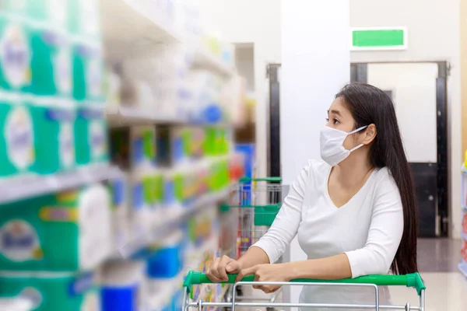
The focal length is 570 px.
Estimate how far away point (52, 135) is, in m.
1.619
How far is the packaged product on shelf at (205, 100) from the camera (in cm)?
355.9
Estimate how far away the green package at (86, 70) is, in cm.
182.0
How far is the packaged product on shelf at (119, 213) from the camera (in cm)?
224.8
